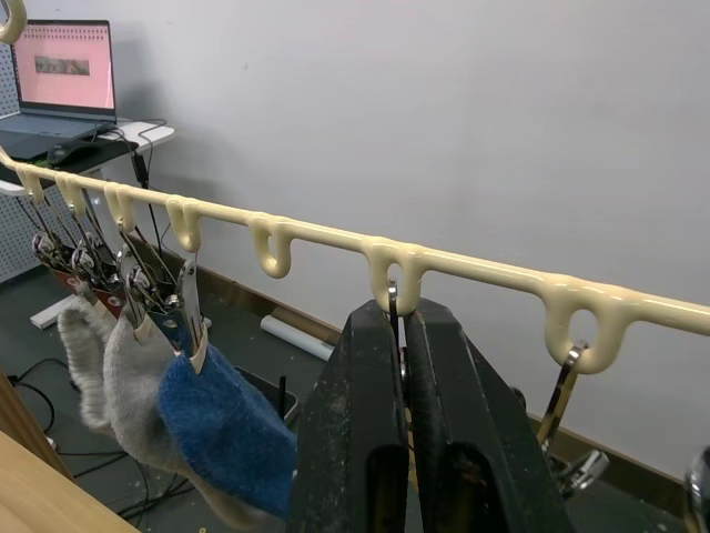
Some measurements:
- Report the depth value at the spot at [50, 146]. Round it.
- 96 cm
- Can you see whether the spot at [80, 151] or the spot at [57, 71] is farther from the camera?
- the spot at [57, 71]
- what's the real distance the spot at [57, 71] to the spot at [113, 98]
Round it.
- 18 cm
